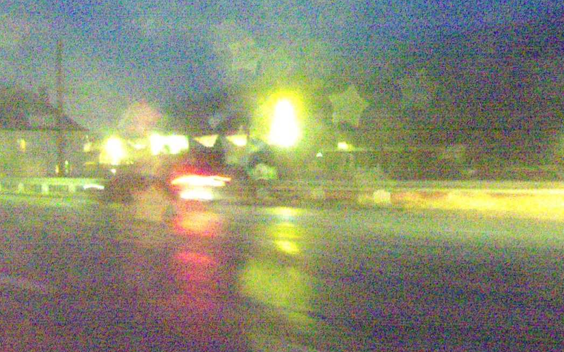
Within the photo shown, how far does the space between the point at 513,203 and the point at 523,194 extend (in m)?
0.60

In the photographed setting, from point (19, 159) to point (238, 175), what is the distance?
205 ft

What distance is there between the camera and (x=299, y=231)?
427 inches

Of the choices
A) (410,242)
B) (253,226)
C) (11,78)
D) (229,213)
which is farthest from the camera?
(229,213)

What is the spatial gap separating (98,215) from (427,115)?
45985 mm

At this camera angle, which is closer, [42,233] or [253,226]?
[42,233]

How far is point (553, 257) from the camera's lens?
8181mm

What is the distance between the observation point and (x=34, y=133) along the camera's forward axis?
7134 cm

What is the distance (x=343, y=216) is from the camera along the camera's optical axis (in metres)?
13.6

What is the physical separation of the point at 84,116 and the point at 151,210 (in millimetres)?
25592

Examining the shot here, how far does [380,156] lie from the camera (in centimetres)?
6737

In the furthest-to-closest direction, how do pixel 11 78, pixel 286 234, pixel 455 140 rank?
pixel 455 140 > pixel 286 234 > pixel 11 78

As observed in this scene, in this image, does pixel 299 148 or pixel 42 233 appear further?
pixel 299 148

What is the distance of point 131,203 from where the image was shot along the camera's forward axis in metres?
15.7

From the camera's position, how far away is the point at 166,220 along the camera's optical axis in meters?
12.8

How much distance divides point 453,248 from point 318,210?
6.52 metres

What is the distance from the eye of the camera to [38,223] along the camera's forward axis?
12203 millimetres

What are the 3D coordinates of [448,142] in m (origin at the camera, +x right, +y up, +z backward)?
(15.70, 3.20, -55.54)

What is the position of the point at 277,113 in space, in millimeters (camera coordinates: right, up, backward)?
(-682, 7127, -63637)

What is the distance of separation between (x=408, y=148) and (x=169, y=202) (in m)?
43.8

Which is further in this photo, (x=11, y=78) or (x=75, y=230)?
(x=75, y=230)

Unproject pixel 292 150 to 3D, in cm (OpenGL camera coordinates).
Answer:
(98, 256, -5597)

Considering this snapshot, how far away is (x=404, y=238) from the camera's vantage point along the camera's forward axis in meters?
9.92
